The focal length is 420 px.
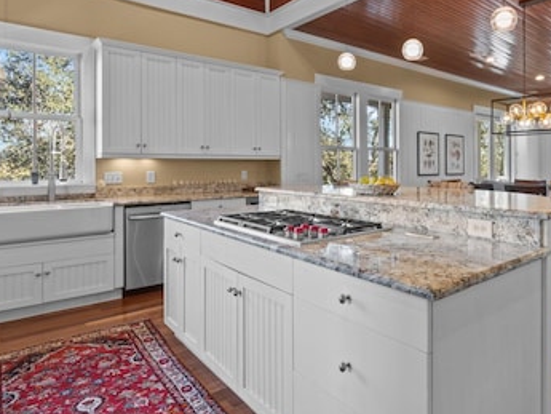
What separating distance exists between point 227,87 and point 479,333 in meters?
4.31

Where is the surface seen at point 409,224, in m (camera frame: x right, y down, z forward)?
(0.72, 0.09, 2.15)

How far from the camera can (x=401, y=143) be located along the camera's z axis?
6.73 m

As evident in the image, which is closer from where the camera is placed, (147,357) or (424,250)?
(424,250)

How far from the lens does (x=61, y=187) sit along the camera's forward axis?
4.60 meters

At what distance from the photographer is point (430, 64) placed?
6858 millimetres

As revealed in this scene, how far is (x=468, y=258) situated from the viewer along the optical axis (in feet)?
4.75

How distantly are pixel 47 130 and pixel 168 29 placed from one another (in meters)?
1.61

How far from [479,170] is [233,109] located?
18.4 feet

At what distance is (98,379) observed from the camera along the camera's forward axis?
2734 mm

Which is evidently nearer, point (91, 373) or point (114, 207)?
point (91, 373)

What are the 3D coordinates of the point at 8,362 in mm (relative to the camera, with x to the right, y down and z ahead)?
(-1573, 935, 3104)

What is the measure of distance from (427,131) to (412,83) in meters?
0.89

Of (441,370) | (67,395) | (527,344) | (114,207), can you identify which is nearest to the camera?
(441,370)

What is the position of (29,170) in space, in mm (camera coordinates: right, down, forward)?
(-2216, -374, 4562)

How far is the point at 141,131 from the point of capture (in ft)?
15.2

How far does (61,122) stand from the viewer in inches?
183

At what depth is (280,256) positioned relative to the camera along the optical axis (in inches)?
72.6

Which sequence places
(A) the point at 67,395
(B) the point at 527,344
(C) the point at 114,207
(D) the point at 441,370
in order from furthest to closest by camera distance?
1. (C) the point at 114,207
2. (A) the point at 67,395
3. (B) the point at 527,344
4. (D) the point at 441,370

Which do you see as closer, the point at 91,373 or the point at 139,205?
the point at 91,373

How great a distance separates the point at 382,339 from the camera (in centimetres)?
131

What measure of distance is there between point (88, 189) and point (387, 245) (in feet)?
12.3

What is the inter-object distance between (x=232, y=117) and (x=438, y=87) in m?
4.29
